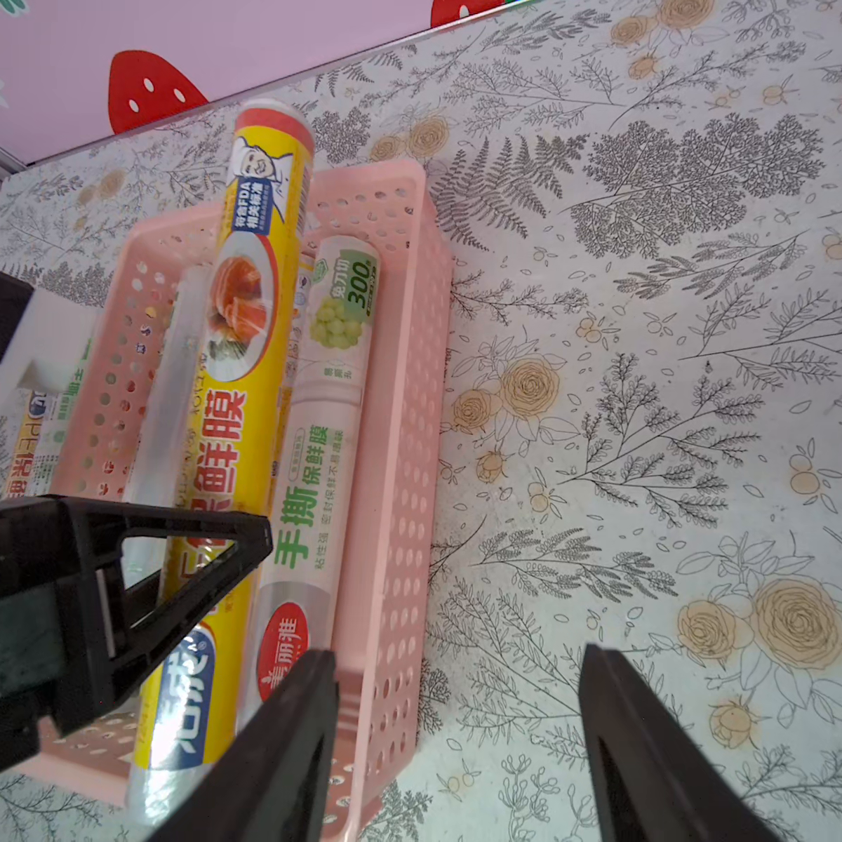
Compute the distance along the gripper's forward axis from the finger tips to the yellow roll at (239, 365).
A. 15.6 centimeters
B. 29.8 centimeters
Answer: A
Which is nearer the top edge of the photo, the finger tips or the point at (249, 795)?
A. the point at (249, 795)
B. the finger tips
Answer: B
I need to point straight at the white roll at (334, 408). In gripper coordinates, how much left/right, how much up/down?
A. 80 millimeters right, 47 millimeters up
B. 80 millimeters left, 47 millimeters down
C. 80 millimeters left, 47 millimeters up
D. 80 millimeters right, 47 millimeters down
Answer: B
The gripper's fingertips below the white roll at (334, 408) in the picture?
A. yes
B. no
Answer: A
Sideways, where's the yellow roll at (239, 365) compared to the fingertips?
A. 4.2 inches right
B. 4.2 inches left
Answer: B
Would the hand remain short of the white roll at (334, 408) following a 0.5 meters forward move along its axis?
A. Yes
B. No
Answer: B
